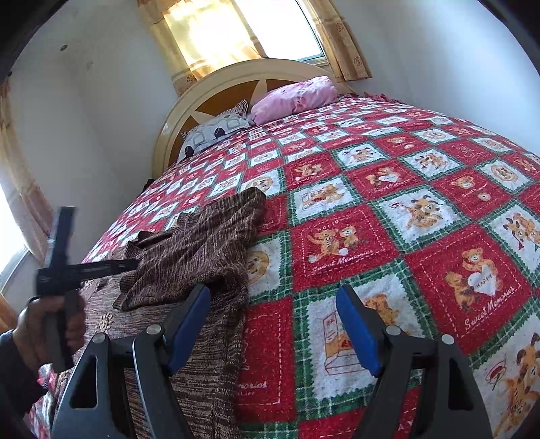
pixel of the bed:
(388, 209)
farther of the point at (246, 175) and the point at (370, 66):
The point at (370, 66).
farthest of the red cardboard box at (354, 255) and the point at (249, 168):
Red cardboard box not found.
the headboard at (189, 111) distance from lens:
140.5 centimetres.
